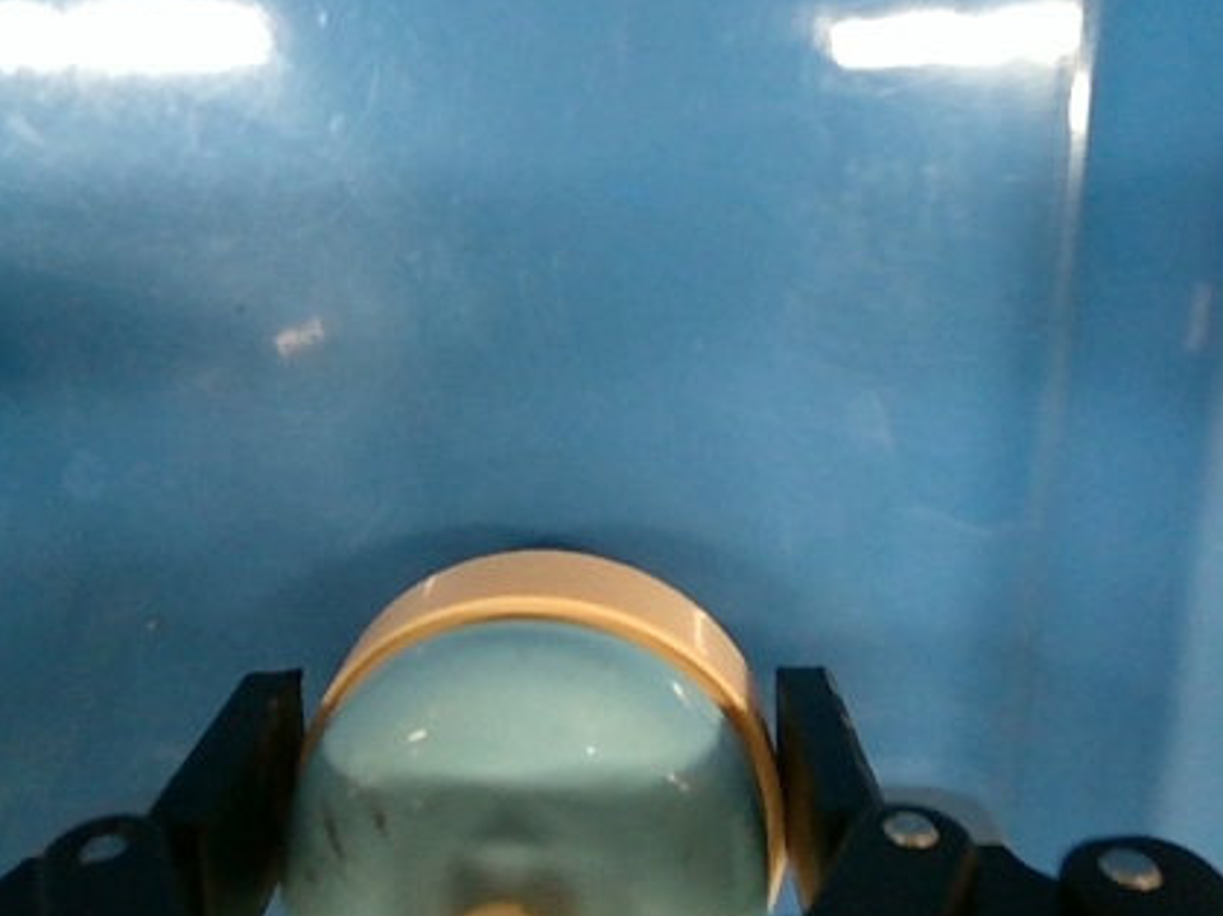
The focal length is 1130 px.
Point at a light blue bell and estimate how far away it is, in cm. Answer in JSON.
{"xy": [538, 794], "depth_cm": 12.4}
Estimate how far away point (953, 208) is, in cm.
16.0
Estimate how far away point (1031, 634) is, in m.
0.167
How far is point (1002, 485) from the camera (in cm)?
16.5
